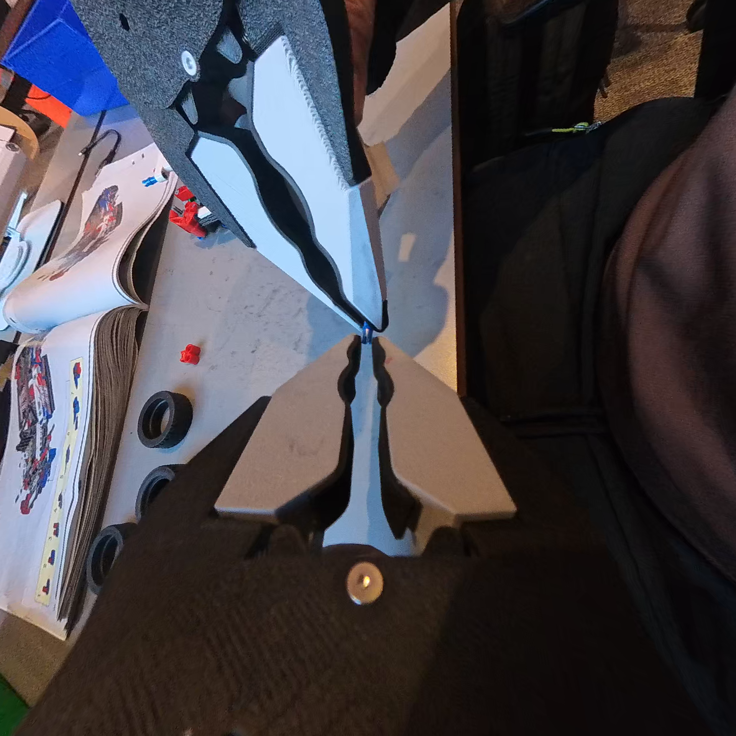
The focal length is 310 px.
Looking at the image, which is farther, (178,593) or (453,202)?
(453,202)

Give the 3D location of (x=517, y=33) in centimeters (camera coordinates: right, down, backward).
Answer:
(10.6, -23.7, -21.9)

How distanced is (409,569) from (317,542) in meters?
0.12

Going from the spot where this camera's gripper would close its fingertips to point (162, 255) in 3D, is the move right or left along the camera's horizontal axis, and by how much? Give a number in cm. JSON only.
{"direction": "left", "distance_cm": 21.2}

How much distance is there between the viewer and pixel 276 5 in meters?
0.08

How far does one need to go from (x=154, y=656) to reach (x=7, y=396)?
0.49 metres

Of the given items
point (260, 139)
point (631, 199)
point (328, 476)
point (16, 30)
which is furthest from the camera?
point (16, 30)

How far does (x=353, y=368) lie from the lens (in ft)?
0.40

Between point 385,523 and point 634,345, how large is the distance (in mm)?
154

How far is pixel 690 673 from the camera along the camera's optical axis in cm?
15.4

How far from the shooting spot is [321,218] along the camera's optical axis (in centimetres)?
11.6

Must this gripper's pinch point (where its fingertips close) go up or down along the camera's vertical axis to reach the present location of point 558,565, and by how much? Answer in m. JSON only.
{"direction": "down", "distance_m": 0.051}

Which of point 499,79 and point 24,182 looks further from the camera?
point 499,79

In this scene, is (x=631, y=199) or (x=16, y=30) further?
(x=16, y=30)

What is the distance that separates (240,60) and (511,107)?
2.778 ft

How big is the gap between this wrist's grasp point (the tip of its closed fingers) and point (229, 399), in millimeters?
128

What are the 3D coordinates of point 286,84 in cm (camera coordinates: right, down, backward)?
(-2.4, -8.4, -9.2)

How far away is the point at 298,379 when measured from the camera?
103 millimetres

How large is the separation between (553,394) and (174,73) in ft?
0.82

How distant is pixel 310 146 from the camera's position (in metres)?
0.10

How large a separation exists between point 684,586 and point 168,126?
0.32m

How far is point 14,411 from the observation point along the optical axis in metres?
0.33

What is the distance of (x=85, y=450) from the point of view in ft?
0.80

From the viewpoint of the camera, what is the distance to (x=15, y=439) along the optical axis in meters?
0.32

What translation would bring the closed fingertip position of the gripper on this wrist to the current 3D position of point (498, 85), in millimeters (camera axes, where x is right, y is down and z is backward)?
(278, -586, -504)

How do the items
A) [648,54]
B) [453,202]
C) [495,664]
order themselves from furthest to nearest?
[648,54] → [453,202] → [495,664]

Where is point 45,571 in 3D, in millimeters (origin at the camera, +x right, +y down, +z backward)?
(-247, 156, -237)
